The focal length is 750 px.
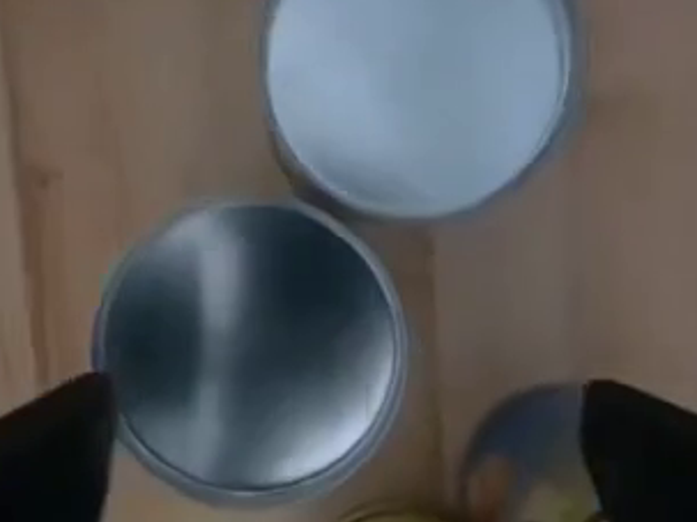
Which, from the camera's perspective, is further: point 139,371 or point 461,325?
point 461,325

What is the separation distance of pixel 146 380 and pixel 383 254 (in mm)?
117

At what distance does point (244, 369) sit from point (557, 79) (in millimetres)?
88

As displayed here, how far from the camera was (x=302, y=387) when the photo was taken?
156 mm

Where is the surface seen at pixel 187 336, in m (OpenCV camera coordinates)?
(-0.034, 0.016, 0.152)

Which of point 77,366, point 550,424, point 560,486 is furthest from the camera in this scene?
point 77,366

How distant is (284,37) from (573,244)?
14.3 centimetres

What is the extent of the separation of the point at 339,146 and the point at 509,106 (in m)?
0.036

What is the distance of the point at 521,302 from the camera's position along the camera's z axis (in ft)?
0.844

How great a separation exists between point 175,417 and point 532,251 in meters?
0.147

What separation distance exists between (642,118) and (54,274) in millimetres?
204

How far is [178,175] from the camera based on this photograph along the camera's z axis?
246 mm

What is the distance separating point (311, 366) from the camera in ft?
0.511

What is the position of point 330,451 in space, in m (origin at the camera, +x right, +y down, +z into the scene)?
(-0.004, 0.041, 0.158)

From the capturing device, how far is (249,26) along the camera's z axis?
0.803 ft

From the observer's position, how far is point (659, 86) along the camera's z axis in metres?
0.257

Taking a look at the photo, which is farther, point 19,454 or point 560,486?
point 560,486

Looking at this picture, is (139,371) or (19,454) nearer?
(19,454)

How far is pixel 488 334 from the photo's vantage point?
0.257m

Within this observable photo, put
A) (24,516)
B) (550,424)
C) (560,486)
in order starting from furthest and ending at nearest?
(550,424), (560,486), (24,516)

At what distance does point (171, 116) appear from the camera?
0.244m

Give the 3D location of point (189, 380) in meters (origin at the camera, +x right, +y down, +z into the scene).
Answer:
(-0.033, 0.025, 0.153)

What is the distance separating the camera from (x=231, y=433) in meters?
0.155
